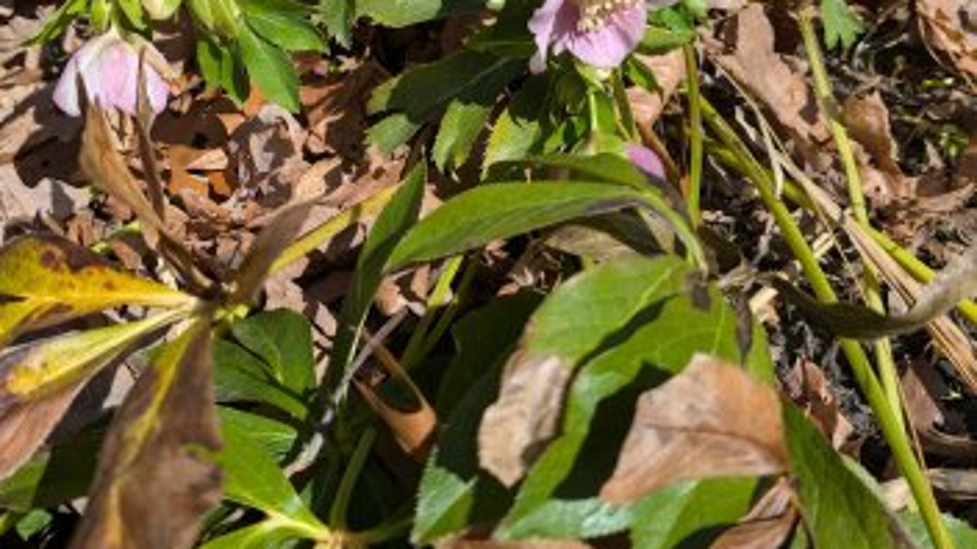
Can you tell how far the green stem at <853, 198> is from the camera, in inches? 32.7
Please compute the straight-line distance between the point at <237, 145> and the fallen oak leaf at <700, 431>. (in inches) 11.3
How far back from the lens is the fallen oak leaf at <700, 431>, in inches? 24.4
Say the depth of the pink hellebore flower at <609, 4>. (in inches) 29.5
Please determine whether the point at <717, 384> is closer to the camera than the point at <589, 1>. Yes.
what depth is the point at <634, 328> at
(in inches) 26.1
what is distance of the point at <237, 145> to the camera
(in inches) 34.2
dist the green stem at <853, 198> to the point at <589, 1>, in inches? 5.7
